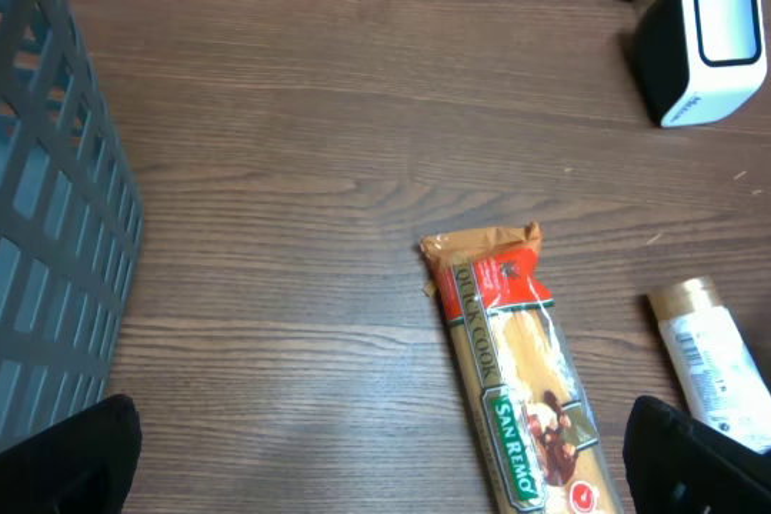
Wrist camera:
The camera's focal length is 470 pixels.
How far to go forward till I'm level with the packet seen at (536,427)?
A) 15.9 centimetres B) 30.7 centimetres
A)
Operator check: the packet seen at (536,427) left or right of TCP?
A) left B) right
B)
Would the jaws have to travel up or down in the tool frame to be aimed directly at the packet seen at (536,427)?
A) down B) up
A)
